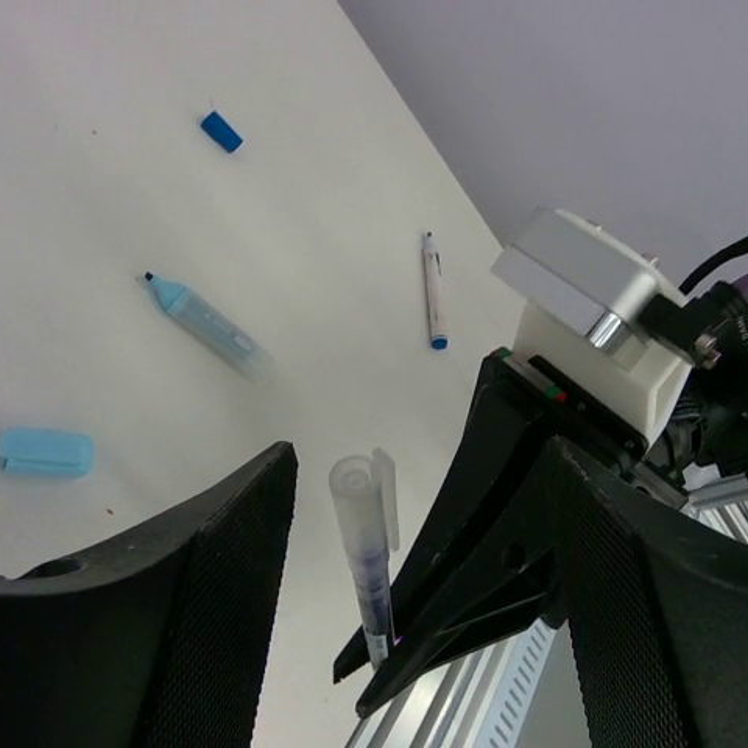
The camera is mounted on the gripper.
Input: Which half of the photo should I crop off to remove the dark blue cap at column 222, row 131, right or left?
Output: left
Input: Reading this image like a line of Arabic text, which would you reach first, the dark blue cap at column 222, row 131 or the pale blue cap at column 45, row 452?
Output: the dark blue cap
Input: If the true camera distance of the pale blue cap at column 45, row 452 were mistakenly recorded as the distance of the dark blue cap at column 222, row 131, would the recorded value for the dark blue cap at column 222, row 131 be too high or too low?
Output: too low
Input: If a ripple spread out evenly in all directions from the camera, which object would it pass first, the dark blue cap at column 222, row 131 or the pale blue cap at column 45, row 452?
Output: the pale blue cap
